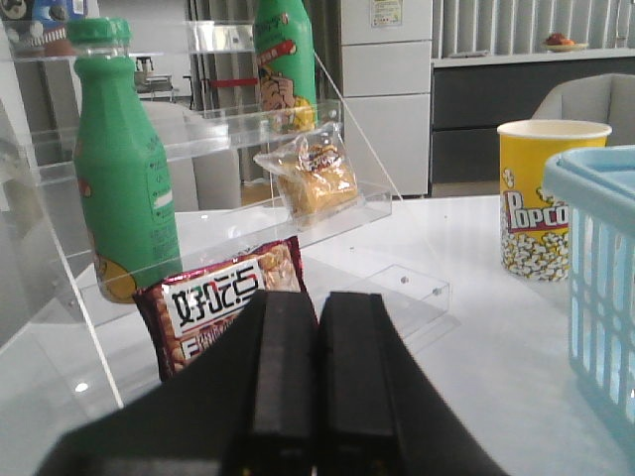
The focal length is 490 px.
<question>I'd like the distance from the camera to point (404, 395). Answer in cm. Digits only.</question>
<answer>7.9</answer>
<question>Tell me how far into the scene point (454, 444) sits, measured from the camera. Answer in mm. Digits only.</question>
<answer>69</answer>
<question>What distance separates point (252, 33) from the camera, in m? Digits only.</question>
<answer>0.550</answer>
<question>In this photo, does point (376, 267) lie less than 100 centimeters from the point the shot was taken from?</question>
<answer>yes</answer>
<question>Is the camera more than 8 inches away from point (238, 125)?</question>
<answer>yes</answer>
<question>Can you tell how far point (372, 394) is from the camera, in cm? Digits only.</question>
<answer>7.8</answer>
